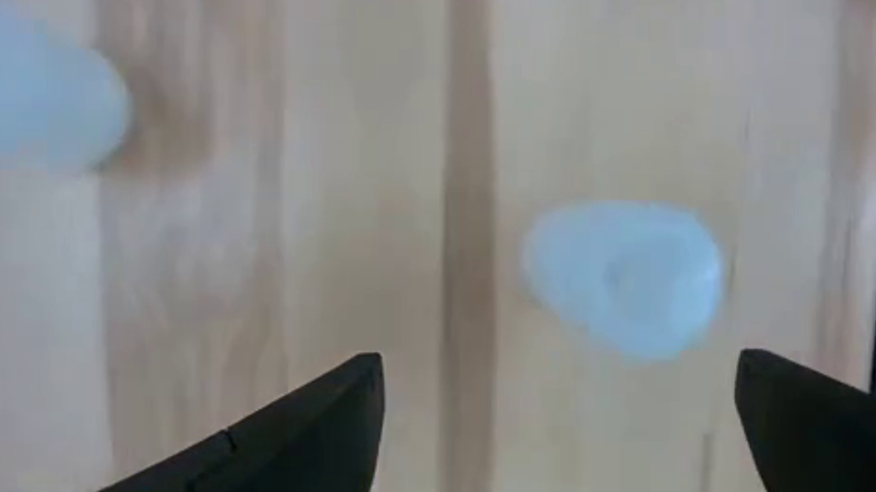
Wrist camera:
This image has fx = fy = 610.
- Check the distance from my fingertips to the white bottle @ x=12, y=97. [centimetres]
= 11.3
